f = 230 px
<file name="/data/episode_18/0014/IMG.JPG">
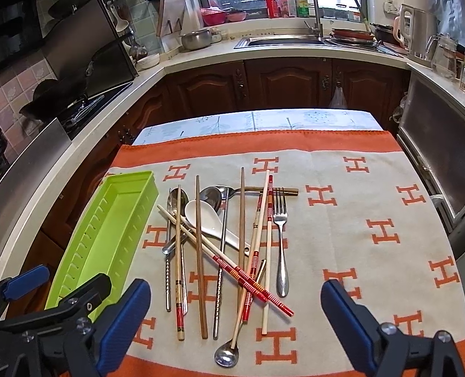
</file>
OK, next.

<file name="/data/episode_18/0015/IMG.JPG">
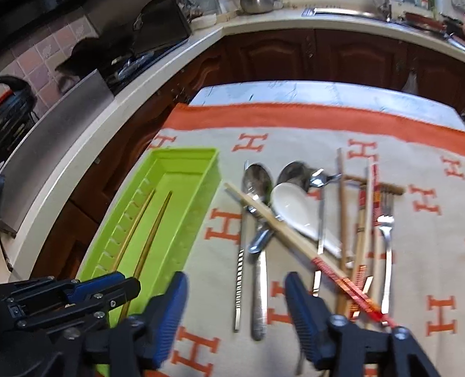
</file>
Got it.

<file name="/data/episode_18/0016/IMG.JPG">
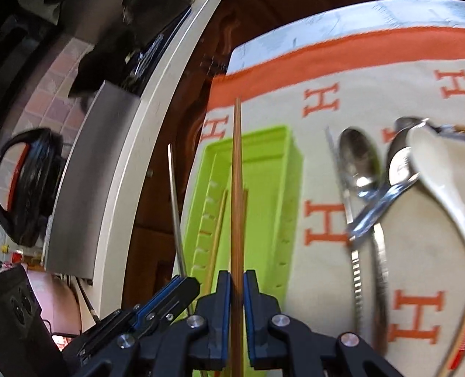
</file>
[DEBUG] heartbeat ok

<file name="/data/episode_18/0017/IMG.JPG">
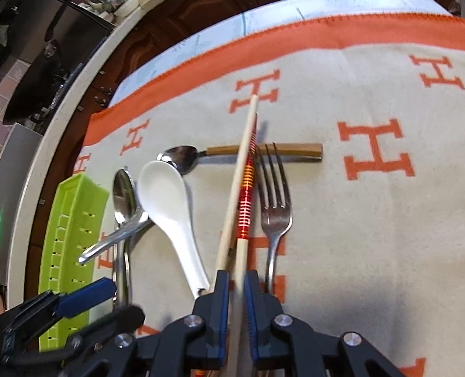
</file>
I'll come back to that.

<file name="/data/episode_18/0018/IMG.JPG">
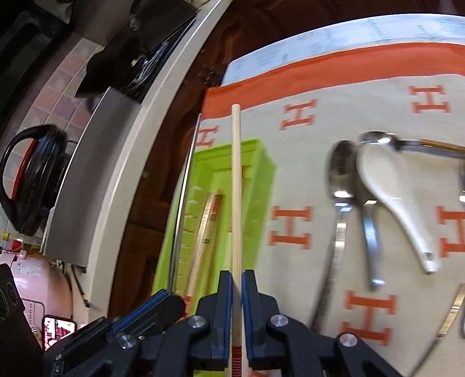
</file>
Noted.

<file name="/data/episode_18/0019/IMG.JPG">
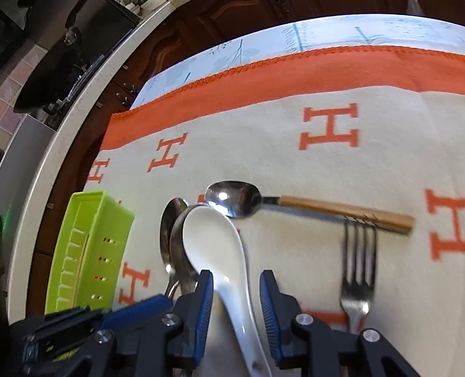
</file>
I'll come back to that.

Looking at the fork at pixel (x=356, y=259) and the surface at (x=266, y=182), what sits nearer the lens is the fork at pixel (x=356, y=259).
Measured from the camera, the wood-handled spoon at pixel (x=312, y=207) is 128 mm away.
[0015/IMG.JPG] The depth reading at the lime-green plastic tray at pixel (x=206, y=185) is 273 mm.
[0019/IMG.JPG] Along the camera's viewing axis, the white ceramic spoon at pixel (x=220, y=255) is 144 mm out.
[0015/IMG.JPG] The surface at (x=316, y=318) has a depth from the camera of 75 mm.
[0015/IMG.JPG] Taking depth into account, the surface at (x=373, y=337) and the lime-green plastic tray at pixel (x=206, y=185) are 237 mm apart.
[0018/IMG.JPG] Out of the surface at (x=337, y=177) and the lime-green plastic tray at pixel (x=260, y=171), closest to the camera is the surface at (x=337, y=177).
